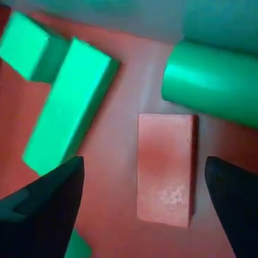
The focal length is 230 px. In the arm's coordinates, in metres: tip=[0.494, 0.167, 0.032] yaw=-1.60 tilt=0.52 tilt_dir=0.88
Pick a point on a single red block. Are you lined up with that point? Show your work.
Single red block: pixel (167, 170)
Where the gripper would land: (160, 162)
Gap right in the image ≈ 0.003 m
Gap up in the image ≈ -0.003 m
Image right, in the arm's axes = (cos(yaw), sin(yaw)) = (cos(-1.60), sin(-1.60)) = (-0.029, -1.000)
Image up, in the arm's axes = (-sin(yaw), cos(yaw)) = (1.000, -0.029)
Move = gap right × image right + gap up × image up = 0.003 × (-0.029, -1.000) + (-0.003) × (1.000, -0.029) = (-0.003, -0.003) m
New position = tip + move = (0.494, 0.167) + (-0.003, -0.003) = (0.491, 0.164) m
Distance to move = √((-0.003)² + (-0.003)²) = 0.004 m
Lined up (within 0.02 m)? 0.004 < 0.02, so yes
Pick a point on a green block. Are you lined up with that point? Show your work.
Green block: pixel (70, 105)
Where the gripper would land: (160, 162)
Gap right in the image ≈ -0.058 m
Gap up in the image ≈ 0.031 m
Image right, in the arm's axes = (cos(yaw), sin(yaw)) = (cos(-1.60), sin(-1.60)) = (-0.029, -1.000)
Image up, in the arm's axes = (-sin(yaw), cos(yaw)) = (1.000, -0.029)
Move = gap right × image right + gap up × image up = -0.058 × (-0.029, -1.000) + 0.031 × (1.000, -0.029) = (0.033, 0.057) m
New position = tip + move = (0.494, 0.167) + (0.033, 0.057) = (0.527, 0.224) m
Distance to move = √(0.033² + 0.057²) = 0.066 m
Lined up (within 0.02 m)? 0.066 ≥ 0.02, so no
